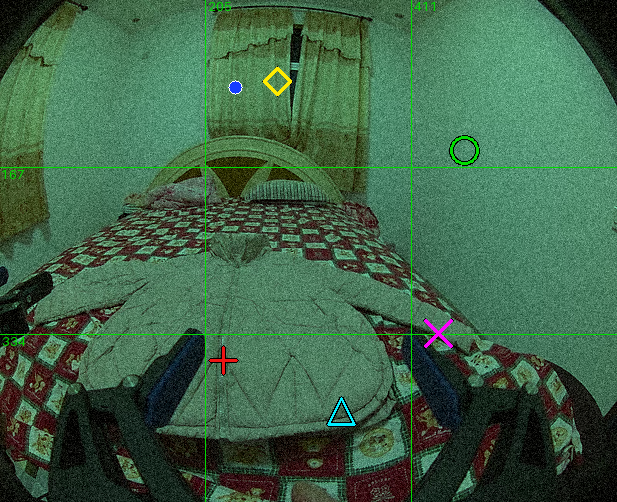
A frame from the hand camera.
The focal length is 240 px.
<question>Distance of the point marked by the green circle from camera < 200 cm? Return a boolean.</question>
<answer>True</answer>
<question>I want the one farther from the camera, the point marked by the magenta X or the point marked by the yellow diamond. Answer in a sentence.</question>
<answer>From the camera's viewpoint, the farther of the point marked by the magenta X and the point marked by the yellow diamond is the point marked by the yellow diamond.</answer>
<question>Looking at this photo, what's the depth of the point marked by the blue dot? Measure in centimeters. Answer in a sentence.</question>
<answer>From where the picture was taken, the point marked by the blue dot is about 160.4 cm away.</answer>
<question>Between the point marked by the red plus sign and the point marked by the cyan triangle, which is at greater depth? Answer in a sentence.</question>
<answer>Measured from the camera, the farther of the point marked by the red plus sign and the point marked by the cyan triangle is the point marked by the red plus sign.</answer>
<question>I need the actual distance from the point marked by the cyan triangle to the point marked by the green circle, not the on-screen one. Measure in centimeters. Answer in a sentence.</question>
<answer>A string stretched from the point marked by the cyan triangle to the point marked by the green circle would measure 168.3 cm.</answer>
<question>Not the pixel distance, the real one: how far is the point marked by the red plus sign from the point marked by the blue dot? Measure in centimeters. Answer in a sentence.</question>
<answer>The segment joining the point marked by the red plus sign and the point marked by the blue dot has a length of 217.3 cm.</answer>
